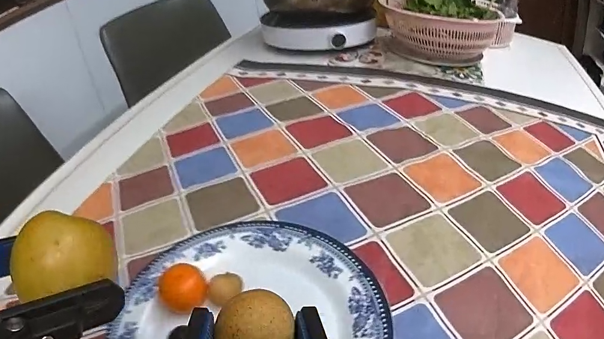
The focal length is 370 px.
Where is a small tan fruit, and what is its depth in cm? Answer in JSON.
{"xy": [226, 284], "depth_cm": 27.9}
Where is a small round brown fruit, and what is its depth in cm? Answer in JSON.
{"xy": [255, 329], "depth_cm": 10.5}
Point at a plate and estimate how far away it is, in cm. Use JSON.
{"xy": [363, 292], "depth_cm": 26.9}
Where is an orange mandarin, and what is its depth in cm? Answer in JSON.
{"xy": [183, 287], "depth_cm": 27.7}
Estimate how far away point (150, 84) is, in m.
0.82
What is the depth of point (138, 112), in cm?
60.2
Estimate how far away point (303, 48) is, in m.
0.65
